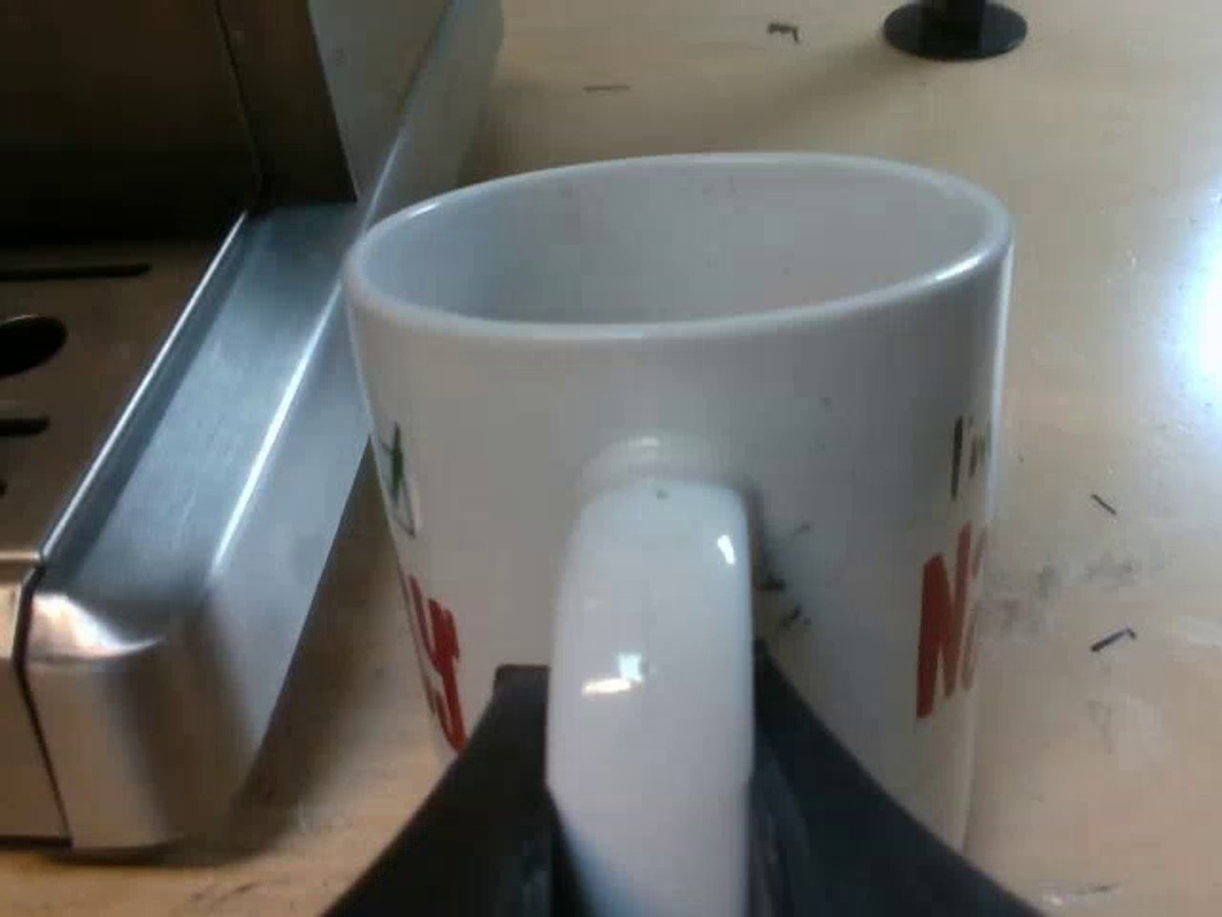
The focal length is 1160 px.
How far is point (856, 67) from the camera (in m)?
0.410
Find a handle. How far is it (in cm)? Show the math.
Pixel: (652, 648)
Opposite edges: (548, 697), (751, 697)
Span in the image = 751 - 548 = 203 px
Actual span ~ 1.6 cm
Distance from the camera = focal length * actual span / span in the image = 1160 * 1.6 / 203 = 9.1 cm
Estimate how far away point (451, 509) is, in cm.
14.0
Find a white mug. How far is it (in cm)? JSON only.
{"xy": [684, 392], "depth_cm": 12.7}
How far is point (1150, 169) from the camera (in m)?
0.348
